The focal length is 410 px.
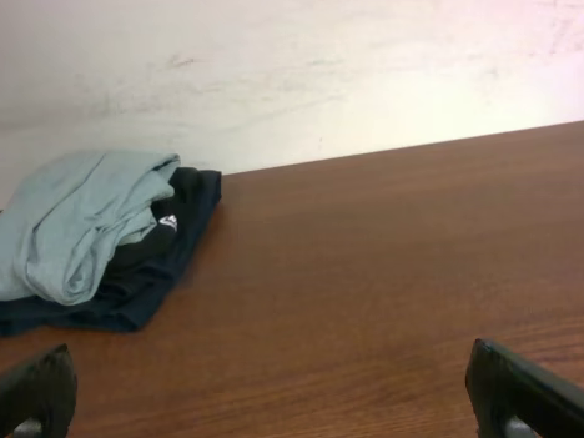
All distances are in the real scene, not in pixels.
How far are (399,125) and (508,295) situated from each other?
0.35m

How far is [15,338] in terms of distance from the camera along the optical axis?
13.88 inches

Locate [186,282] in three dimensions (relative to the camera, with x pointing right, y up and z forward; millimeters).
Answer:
(-106, -64, 401)

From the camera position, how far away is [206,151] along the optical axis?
1.973 ft

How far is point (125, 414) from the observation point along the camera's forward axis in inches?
10.93

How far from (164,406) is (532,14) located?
66.1 cm

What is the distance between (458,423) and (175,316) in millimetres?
238

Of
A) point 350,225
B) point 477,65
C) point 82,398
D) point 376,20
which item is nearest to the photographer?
point 82,398

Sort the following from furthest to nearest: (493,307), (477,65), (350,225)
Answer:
1. (477,65)
2. (350,225)
3. (493,307)

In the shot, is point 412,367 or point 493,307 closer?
point 412,367

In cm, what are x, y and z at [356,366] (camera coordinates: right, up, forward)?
(4.7, -10.8, 29.8)

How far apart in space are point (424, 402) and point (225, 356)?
0.487 ft

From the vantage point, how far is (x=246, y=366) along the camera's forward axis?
1.005 ft

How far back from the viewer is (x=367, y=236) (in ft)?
1.45

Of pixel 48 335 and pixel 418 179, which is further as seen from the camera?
pixel 418 179

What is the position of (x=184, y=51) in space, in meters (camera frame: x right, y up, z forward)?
(-0.143, 0.221, 0.528)

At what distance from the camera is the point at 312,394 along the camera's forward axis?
28.1 cm

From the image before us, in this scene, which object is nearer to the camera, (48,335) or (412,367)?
(412,367)

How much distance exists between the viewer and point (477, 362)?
93mm

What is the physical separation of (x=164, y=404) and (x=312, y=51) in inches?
18.31

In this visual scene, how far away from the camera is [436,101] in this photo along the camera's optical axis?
616 millimetres

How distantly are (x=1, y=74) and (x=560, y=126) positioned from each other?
2.683 ft

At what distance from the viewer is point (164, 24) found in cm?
50.9
